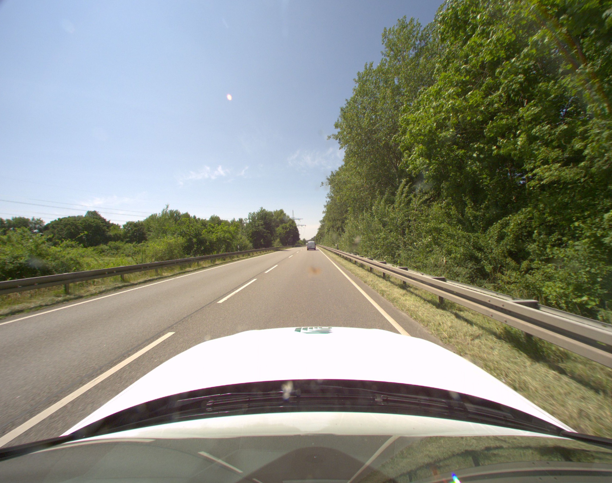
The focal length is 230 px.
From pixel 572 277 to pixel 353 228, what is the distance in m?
24.6

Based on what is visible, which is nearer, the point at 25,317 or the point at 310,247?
the point at 25,317

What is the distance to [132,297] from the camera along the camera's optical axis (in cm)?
663

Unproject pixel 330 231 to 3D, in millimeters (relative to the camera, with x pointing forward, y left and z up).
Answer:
(51300, -4467, 1800)

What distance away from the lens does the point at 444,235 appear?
10.6m

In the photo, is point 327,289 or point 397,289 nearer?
point 397,289

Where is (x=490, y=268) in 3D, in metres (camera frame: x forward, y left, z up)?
(7.93, -6.25, -0.99)

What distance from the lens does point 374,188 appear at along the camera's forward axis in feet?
66.5

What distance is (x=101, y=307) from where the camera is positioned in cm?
560

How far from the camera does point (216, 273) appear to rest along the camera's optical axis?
1168cm

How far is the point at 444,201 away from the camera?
35.6 ft

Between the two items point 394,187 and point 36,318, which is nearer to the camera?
point 36,318

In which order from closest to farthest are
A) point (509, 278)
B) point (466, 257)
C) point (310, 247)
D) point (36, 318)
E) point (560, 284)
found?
1. point (36, 318)
2. point (560, 284)
3. point (509, 278)
4. point (466, 257)
5. point (310, 247)

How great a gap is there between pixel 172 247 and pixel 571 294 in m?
19.8

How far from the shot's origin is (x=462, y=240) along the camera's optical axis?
28.2 ft

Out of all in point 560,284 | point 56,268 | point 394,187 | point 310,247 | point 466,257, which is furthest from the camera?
point 310,247

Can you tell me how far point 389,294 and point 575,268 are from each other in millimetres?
4113

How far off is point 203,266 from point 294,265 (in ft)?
19.0

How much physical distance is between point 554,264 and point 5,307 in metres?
13.1

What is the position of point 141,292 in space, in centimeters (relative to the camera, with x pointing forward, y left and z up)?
(734, 540, -165)

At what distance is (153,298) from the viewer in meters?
6.45

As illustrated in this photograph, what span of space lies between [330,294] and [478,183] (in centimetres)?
770

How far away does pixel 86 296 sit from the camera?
680cm
